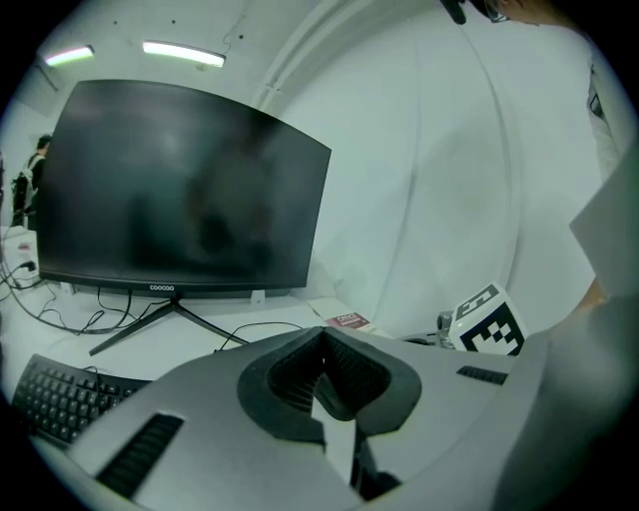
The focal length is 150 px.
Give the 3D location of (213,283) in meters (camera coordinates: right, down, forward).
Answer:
(-0.195, 0.053, 0.238)

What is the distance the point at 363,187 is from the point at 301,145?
35.8cm

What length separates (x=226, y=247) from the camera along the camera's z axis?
0.240 meters

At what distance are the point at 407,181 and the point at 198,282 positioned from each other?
0.611 m

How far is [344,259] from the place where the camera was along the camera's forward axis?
599 mm

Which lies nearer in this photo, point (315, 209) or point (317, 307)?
point (315, 209)

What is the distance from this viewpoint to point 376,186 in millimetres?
514

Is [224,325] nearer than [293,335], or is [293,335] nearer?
[293,335]

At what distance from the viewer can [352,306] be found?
0.540 metres

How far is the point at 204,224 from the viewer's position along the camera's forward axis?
208 mm

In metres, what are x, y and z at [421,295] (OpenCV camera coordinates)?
(0.279, 0.114, 0.363)

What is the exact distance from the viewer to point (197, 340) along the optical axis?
0.720 feet

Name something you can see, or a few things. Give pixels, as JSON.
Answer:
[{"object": "keyboard", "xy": [60, 399]}]

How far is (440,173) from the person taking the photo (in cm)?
33.9

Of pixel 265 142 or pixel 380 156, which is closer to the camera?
pixel 265 142

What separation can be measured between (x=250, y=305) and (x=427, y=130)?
0.802 m

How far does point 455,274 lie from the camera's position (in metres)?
0.302

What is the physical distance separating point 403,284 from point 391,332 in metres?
0.154
